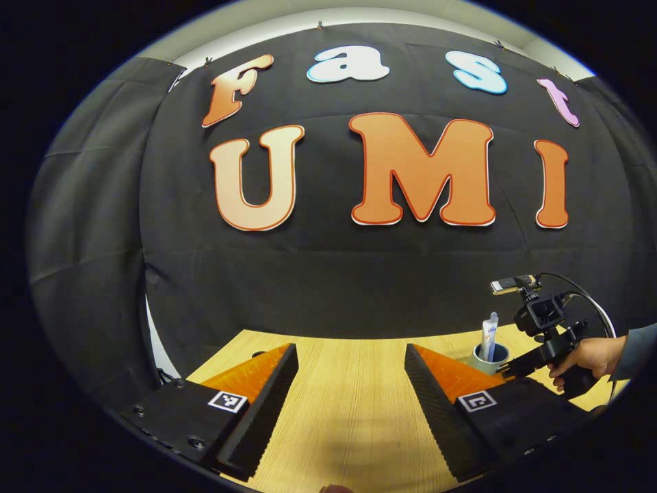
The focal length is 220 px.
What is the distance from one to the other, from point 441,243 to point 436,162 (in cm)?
23.5

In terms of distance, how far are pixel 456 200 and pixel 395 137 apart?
0.761ft

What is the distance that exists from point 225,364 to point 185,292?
38.5 cm

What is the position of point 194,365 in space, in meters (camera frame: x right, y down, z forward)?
(-0.589, 0.563, 0.672)

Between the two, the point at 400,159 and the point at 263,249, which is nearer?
the point at 400,159

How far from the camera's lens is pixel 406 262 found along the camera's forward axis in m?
0.545

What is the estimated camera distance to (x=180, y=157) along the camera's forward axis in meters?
0.620

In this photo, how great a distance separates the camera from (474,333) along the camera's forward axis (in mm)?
556

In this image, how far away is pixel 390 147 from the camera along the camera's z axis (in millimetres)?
470

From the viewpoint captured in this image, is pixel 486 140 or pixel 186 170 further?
pixel 186 170

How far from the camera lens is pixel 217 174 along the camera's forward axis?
1.990 ft

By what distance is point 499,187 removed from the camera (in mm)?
433

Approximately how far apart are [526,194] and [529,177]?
2.45 inches

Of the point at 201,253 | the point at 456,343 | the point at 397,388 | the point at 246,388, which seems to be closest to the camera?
the point at 246,388

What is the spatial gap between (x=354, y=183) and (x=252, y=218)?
313mm

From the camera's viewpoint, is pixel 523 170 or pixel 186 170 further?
pixel 186 170

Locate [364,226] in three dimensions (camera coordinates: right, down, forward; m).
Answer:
(0.090, -0.056, 0.545)

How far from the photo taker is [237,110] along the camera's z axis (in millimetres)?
538

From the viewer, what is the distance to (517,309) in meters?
0.506

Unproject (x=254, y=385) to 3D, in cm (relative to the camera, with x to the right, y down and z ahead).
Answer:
(-4.2, 8.2, 8.9)

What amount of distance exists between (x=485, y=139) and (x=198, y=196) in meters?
0.894

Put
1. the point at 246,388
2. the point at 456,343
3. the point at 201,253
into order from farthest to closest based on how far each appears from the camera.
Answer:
the point at 201,253 > the point at 456,343 > the point at 246,388

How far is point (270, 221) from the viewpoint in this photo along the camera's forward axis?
602mm
